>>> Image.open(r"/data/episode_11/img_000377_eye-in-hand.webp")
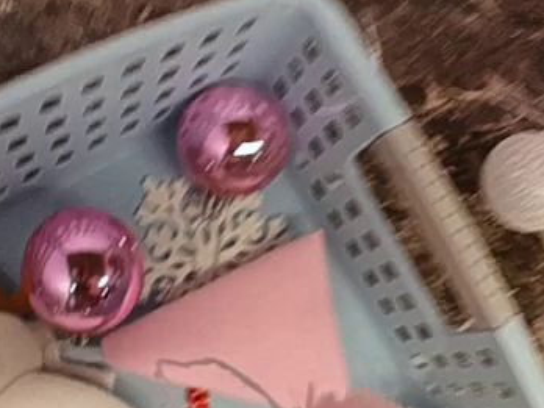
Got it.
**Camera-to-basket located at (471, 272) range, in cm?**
17

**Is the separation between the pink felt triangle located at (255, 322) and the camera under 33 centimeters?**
yes

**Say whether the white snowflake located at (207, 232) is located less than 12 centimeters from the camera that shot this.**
no

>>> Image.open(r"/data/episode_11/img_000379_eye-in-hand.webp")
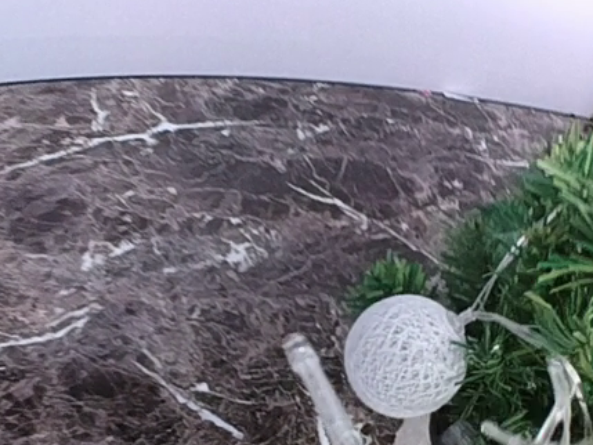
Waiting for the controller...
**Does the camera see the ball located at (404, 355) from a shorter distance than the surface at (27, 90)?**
yes

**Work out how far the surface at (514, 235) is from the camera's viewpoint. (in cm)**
17

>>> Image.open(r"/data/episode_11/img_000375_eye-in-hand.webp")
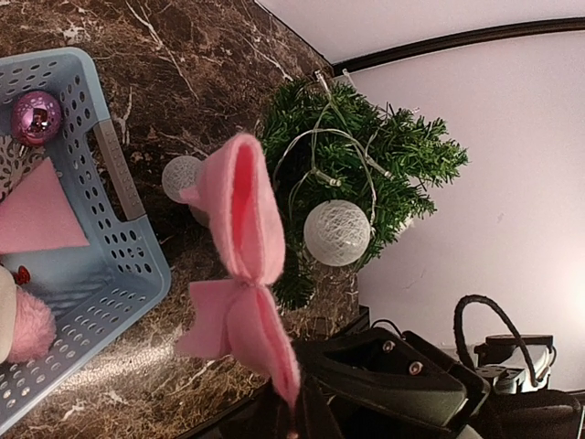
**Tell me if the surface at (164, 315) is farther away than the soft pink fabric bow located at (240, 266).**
yes

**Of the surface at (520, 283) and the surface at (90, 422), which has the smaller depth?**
surface at (90, 422)

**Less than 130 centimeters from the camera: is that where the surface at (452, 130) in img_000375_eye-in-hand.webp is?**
yes

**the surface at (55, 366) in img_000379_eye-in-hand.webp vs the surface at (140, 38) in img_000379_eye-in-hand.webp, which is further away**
surface at (140, 38) in img_000379_eye-in-hand.webp

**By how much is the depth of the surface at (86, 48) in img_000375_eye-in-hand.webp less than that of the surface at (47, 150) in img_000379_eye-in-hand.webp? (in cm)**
14

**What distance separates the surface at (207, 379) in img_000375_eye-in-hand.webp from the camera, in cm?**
36

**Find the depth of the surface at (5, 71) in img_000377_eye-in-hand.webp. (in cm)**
23

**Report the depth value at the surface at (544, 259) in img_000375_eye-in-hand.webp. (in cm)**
60

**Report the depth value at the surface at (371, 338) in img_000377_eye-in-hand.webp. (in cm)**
24

